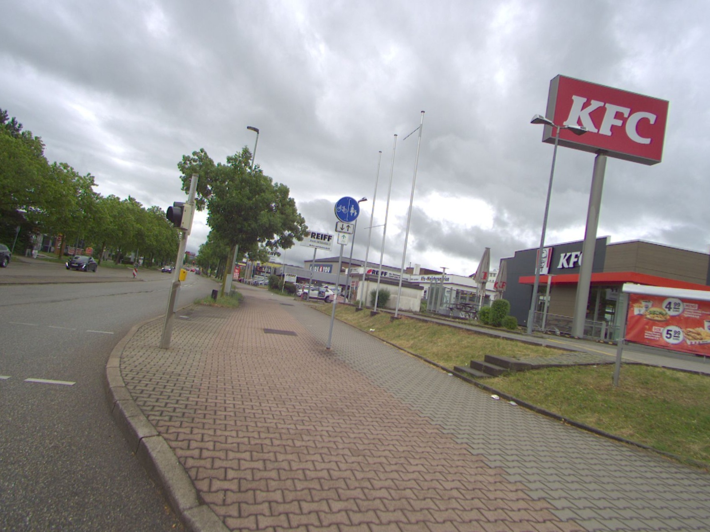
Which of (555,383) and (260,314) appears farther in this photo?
(260,314)

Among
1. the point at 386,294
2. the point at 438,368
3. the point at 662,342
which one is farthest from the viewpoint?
the point at 386,294

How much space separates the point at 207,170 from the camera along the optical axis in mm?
28446

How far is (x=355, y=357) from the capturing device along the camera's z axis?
372 inches

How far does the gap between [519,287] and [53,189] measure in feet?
138

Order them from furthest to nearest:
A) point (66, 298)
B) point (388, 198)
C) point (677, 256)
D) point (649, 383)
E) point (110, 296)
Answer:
1. point (677, 256)
2. point (388, 198)
3. point (110, 296)
4. point (66, 298)
5. point (649, 383)

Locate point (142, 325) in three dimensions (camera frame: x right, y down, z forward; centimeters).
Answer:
(-478, 128, 960)

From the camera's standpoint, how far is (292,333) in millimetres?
12527

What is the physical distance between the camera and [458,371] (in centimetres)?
882

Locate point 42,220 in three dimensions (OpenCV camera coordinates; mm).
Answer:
(-37120, -5230, 50590)

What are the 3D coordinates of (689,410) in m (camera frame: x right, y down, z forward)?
(4.74, 1.99, 6.38)

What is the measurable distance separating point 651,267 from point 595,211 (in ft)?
14.8

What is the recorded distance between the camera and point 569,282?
26.2m

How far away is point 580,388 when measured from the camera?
736 centimetres

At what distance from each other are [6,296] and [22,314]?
12.4 feet

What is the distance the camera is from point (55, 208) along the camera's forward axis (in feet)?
139

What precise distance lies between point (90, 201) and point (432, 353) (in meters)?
55.2

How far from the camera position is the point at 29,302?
11.8 meters

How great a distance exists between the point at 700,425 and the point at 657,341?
1.56 metres

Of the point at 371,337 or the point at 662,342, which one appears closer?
the point at 662,342

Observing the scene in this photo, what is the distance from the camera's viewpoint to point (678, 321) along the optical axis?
7.02m

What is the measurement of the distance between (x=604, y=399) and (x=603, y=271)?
69.2 feet

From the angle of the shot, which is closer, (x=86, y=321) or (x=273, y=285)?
(x=86, y=321)
